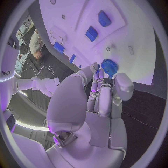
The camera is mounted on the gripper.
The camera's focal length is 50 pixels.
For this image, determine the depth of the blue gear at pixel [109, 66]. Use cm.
13.4
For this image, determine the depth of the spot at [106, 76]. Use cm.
22.5
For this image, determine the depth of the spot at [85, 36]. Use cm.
10.7
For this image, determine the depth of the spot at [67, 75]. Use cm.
120.5
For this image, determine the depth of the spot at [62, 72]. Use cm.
115.6
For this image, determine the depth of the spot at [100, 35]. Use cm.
7.9
